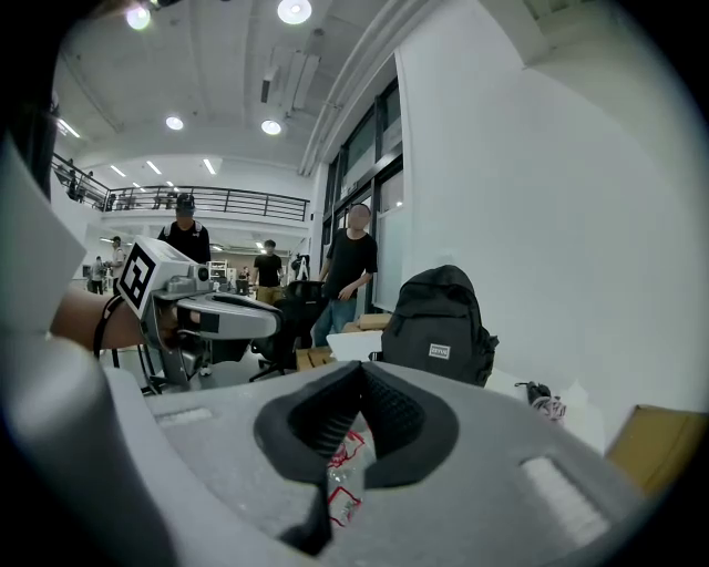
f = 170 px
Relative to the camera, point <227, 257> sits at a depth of five hundred forty-five centimetres.
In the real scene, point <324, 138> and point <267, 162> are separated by two hundred four centimetres, point to point.
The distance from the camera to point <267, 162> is four hundred thirty-three centimetres.
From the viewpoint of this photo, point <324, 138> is three hundred seventy-three centimetres away.
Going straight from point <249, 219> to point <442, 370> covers five hundred fifty-five centimetres.
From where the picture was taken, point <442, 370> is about thirty-two centimetres away.
